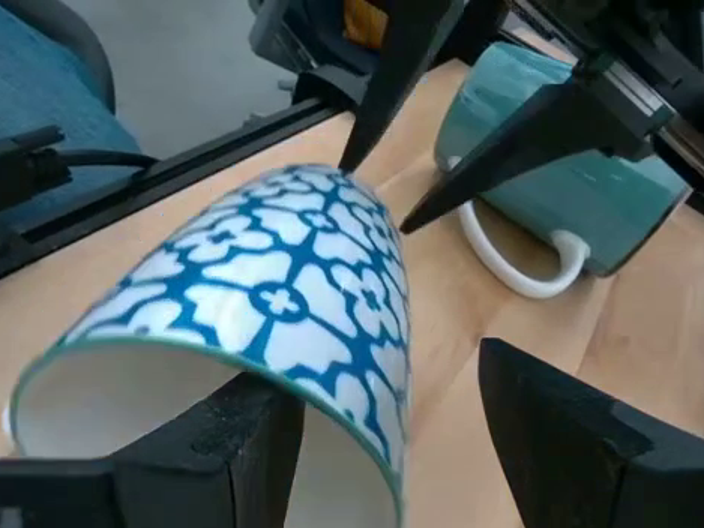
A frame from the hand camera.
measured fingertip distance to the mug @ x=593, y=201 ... 174 mm
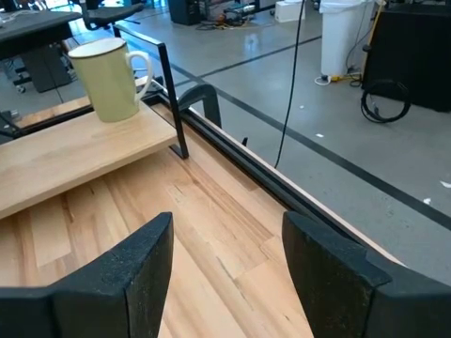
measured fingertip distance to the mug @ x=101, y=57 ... 418 mm
